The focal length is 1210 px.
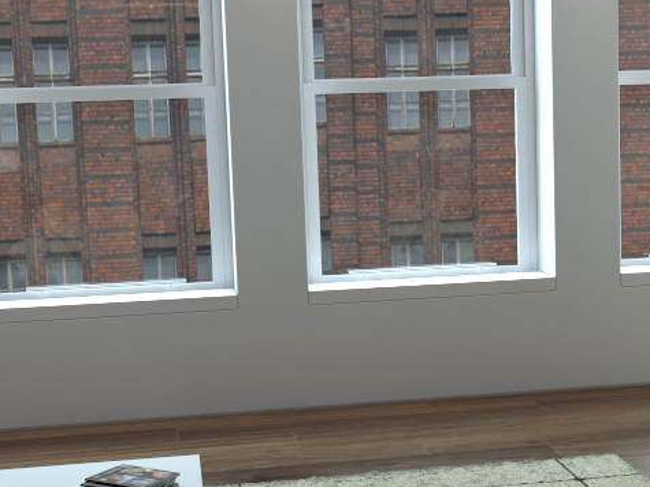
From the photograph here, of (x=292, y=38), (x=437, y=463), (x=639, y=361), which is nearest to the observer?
(x=437, y=463)

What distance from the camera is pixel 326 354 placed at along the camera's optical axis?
6.87 metres

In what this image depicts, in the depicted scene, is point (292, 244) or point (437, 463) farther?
point (292, 244)

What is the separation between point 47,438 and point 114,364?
537 millimetres

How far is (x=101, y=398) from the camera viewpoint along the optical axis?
6734mm

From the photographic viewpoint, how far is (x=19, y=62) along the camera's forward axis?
22.5ft

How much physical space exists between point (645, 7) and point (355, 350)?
273cm

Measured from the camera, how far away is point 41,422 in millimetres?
6703

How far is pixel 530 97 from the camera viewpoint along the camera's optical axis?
23.7 feet

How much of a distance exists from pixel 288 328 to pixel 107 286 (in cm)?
106

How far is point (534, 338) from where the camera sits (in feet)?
23.0

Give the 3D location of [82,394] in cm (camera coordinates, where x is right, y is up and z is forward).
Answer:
(-133, -83, 672)

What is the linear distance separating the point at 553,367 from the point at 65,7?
11.4 ft

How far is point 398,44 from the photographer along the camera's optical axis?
23.4ft

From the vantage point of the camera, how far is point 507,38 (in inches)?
284

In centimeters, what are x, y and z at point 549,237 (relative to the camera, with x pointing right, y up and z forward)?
(132, 4, 708)

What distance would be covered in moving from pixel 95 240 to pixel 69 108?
2.48 feet

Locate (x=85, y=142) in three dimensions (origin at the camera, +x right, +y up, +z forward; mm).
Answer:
(-1351, 568, 6916)

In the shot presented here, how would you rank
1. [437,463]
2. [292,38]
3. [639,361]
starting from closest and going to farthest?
1. [437,463]
2. [292,38]
3. [639,361]

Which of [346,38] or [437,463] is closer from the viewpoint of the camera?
[437,463]

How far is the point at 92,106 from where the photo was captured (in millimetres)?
6900

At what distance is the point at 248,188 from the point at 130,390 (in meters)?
1.30
